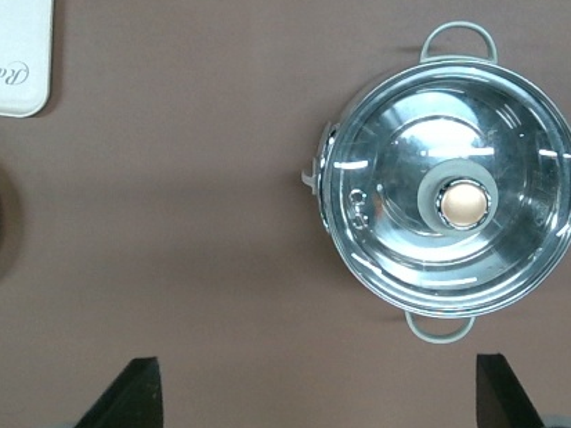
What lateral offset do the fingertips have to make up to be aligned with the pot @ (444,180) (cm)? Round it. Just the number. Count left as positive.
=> -9
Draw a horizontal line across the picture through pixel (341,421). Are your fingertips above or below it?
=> above
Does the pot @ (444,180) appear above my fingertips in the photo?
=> yes
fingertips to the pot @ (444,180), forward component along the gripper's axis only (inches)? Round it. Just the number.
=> 12
